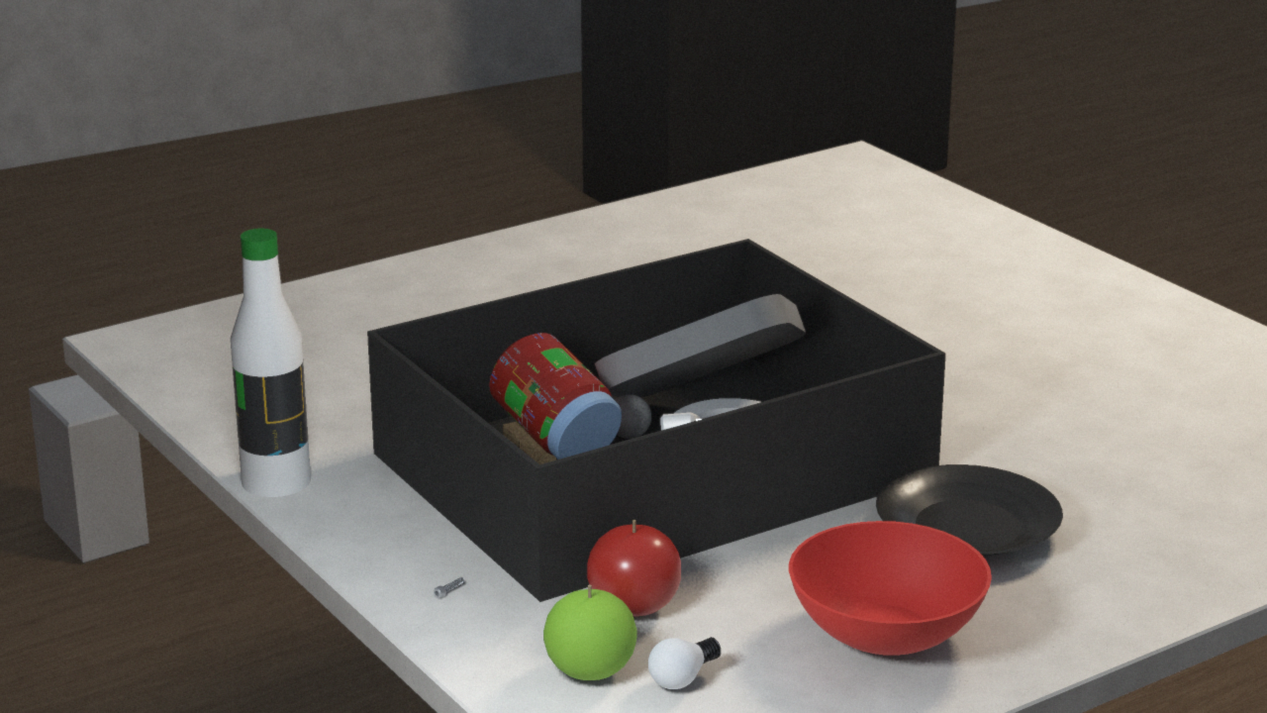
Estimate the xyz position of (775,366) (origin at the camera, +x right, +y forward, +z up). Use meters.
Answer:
(0.135, 2.296, -0.010)

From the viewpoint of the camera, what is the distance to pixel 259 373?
2034mm

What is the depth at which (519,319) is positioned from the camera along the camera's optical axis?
218.1 centimetres

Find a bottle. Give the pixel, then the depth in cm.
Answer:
(268, 377), 203.6 cm

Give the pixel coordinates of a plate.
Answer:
(973, 505)

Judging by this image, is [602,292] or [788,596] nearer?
[788,596]

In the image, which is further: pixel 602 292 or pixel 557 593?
pixel 602 292

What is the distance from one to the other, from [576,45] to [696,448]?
333.5 centimetres

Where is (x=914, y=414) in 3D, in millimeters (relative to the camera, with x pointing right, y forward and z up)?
(240, 2071, -50)

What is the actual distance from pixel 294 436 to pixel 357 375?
9.41 inches

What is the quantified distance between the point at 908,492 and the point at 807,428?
11.8cm

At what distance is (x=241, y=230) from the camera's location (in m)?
4.42

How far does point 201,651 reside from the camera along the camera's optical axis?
312.2 cm

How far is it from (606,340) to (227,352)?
384 mm

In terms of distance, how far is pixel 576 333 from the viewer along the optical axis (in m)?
2.22

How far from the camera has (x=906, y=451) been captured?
6.830ft

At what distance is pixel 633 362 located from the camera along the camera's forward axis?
209.1 cm

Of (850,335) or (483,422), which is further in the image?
(850,335)

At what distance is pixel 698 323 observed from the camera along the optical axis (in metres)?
2.08
